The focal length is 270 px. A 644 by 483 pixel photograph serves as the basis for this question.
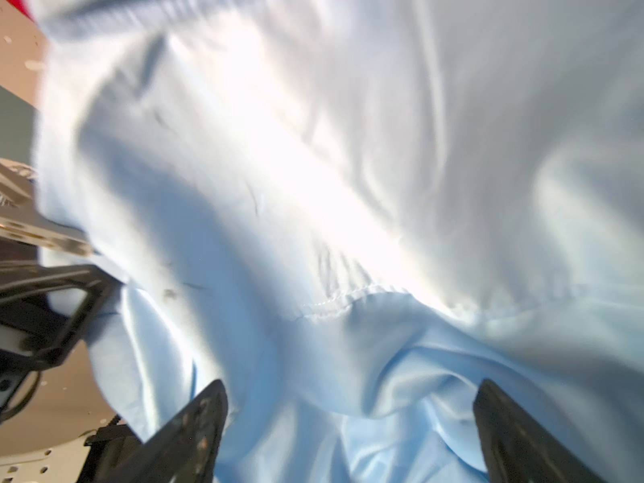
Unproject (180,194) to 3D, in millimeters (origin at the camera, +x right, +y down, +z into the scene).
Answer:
(-53, -17, 110)

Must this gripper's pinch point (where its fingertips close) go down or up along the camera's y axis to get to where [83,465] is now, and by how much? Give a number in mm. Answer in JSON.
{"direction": "down", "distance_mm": 200}

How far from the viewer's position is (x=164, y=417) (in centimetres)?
16.7

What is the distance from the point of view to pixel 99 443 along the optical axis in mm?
375

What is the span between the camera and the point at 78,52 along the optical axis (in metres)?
0.076

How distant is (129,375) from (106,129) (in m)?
0.153

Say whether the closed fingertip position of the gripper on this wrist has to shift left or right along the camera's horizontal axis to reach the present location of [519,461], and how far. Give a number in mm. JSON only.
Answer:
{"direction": "right", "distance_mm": 38}

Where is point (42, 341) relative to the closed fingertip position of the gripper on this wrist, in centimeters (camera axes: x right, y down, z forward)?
(-17.0, 0.4, 7.9)

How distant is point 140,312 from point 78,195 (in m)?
0.080

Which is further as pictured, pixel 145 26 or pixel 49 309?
pixel 49 309

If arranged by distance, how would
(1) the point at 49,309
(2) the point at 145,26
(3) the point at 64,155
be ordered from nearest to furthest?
(2) the point at 145,26, (3) the point at 64,155, (1) the point at 49,309

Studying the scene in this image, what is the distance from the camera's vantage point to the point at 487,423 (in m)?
0.078

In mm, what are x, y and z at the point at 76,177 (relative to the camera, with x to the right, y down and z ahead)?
(-80, -20, 98)

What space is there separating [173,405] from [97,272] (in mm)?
81

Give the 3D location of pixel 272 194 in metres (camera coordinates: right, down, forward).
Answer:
(-0.018, -0.017, 0.106)

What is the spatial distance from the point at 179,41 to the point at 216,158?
33mm

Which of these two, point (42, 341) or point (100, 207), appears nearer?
point (100, 207)

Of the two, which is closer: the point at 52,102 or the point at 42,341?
the point at 52,102

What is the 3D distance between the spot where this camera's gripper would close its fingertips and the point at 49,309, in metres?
0.184

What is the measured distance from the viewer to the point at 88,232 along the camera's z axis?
119 millimetres

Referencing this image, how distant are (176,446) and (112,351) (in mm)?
142

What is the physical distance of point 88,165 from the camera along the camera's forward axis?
9.5cm

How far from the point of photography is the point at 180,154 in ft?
0.328

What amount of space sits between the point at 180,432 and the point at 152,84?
91mm

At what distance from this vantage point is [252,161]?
9.7cm

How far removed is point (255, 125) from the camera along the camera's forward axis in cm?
8.6

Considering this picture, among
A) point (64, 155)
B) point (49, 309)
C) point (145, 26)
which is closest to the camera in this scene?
point (145, 26)
